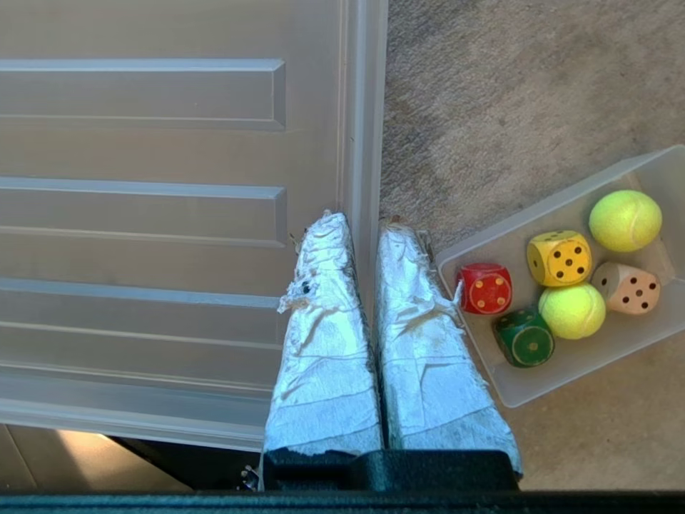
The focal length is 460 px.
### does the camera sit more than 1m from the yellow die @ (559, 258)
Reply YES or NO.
NO

